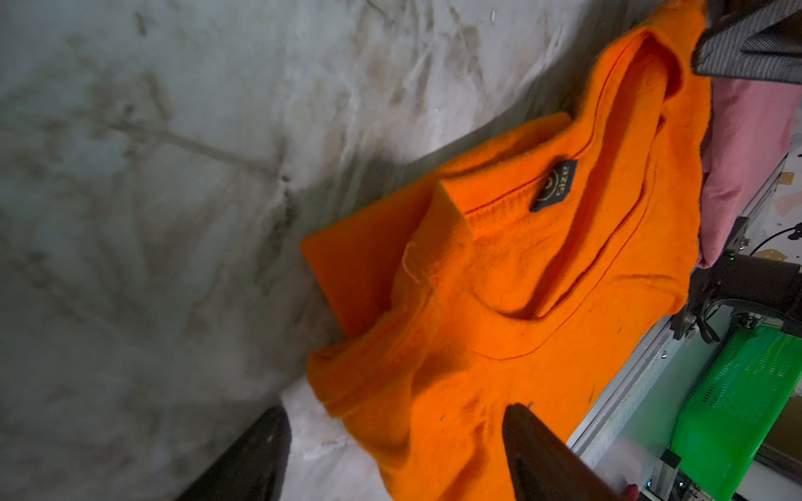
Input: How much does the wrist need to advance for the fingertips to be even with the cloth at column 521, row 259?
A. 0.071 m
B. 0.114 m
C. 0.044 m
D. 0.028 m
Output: C
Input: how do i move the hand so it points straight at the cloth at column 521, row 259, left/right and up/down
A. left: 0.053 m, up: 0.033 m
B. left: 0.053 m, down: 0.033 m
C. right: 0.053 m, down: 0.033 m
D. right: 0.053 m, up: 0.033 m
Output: D
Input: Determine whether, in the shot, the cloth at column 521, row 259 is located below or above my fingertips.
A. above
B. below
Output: A
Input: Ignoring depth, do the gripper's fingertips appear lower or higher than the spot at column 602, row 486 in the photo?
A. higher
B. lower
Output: A
